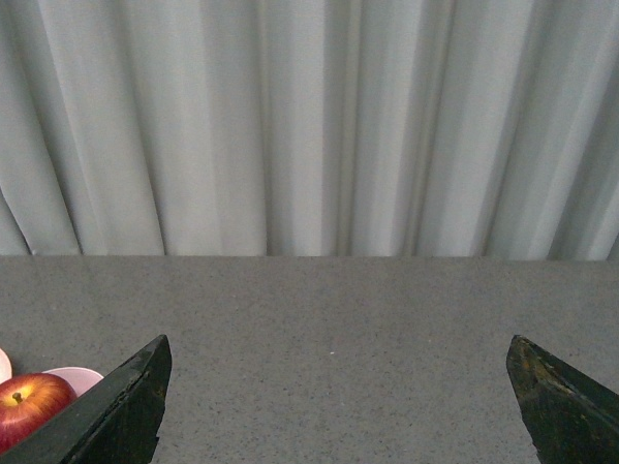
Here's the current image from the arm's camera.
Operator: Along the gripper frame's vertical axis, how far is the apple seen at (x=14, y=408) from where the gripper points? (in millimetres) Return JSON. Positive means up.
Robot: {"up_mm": -204}
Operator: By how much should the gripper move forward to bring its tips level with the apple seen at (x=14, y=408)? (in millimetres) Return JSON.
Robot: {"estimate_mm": 145}
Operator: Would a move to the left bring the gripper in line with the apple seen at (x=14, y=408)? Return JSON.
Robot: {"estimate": true}
